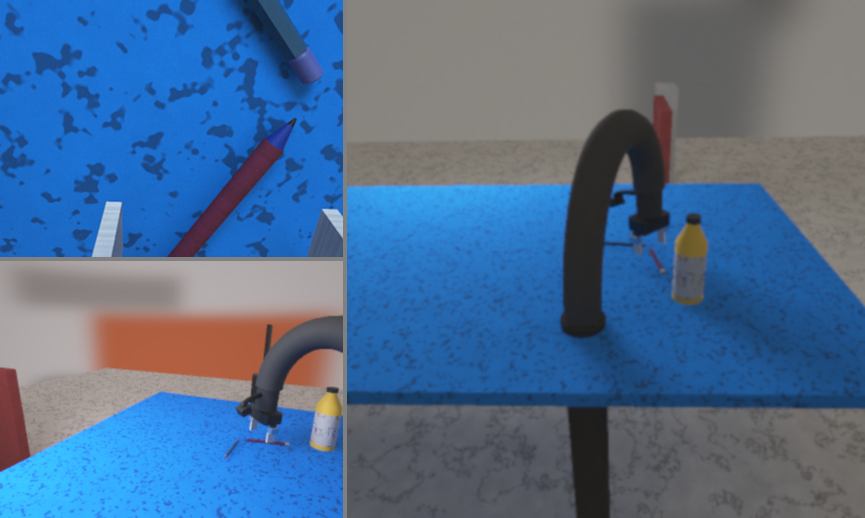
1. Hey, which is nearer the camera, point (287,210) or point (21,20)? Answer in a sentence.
Point (21,20) is closer.
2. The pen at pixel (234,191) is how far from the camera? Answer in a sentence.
It's roughly 0.14 m from the lens.
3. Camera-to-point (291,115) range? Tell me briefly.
0.14 m, roughly.
